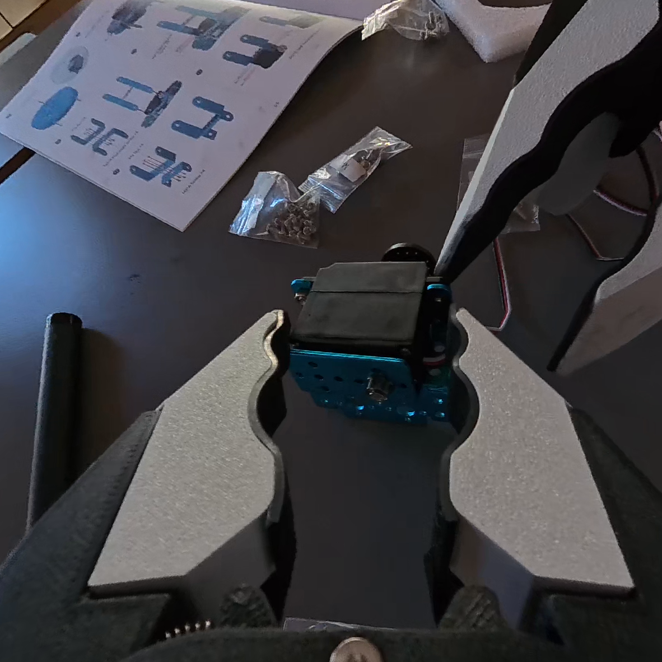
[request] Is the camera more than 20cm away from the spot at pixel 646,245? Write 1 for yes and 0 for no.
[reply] 0
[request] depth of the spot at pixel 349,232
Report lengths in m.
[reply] 0.246m.
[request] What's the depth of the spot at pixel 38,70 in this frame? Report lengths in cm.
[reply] 44.9cm.
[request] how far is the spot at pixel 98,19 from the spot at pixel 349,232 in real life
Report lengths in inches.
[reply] 14.4in.
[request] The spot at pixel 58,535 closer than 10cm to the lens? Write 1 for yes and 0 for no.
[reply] 1
